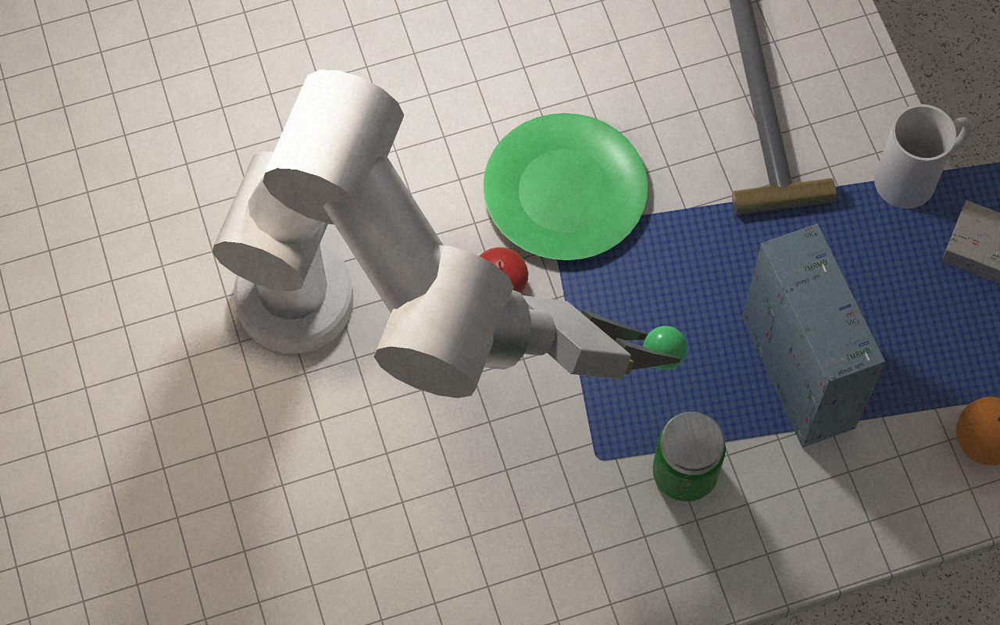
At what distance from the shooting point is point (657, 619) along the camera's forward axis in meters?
2.07

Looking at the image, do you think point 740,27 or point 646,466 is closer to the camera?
point 646,466

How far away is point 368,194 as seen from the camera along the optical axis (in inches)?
71.02

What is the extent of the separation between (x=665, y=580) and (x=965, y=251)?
0.49 m

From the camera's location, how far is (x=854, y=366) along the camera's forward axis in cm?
198.1

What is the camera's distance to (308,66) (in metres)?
2.33

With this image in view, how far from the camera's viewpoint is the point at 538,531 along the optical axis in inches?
83.11

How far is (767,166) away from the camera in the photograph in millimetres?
2257

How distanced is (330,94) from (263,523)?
52.0 cm

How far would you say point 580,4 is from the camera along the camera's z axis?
2.36 m

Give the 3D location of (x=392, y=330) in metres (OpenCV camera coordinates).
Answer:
(-0.094, 0.016, 1.803)

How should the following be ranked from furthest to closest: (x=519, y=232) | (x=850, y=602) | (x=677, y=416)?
(x=850, y=602) > (x=519, y=232) > (x=677, y=416)

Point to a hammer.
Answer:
(769, 132)

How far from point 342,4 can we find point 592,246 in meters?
0.42

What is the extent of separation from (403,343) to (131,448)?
485 millimetres

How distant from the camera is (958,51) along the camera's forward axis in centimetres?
303.6

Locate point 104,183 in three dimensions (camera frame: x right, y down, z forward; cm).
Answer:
(-43.8, -14.2, 227.1)

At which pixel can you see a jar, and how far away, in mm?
[689,456], 2041 mm

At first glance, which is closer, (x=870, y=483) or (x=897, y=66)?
(x=870, y=483)
